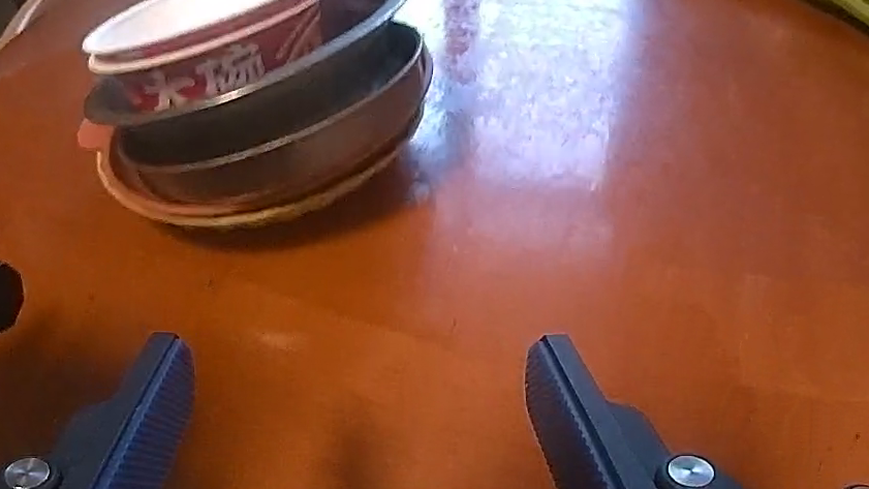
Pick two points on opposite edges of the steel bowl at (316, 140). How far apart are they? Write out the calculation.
Real size ~ 11.9 cm
Edges: (145, 190), (429, 76)
Size in the image = sqrt((429 - 145)**2 + (190 - 76)**2) = 306 px
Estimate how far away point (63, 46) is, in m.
0.437
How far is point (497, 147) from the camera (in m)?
0.297
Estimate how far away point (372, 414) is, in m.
0.196
